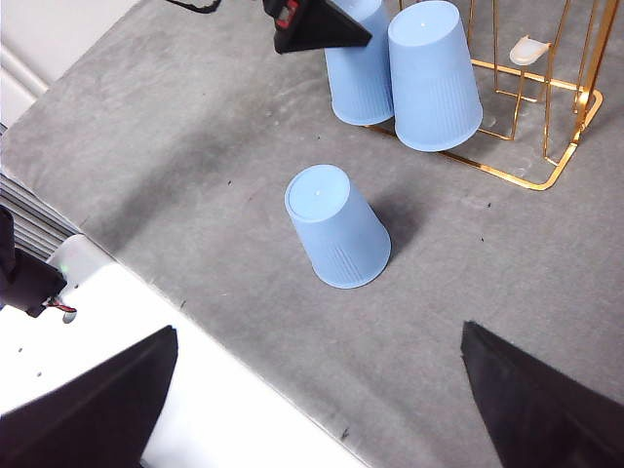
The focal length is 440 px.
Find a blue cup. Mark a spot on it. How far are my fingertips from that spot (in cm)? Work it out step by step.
Where the fingertips would meet: at (323, 338), depth ≈ 12.3 cm
Blue cup: at (345, 241), depth ≈ 36.6 cm
Forward = object depth - fingertip depth = 36.6 - 12.3 = 24.3 cm
Right of the fingertips ≈ 2.1 cm
Down from the fingertips ≈ -2.2 cm
Straight-line distance = sqrt(forward^2 + right^2 + down^2) = sqrt(24.3^2 + 2.1^2 + (-2.2)^2) = 24.5 cm
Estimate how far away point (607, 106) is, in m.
0.431
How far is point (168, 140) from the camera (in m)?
0.616
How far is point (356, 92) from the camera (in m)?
0.428
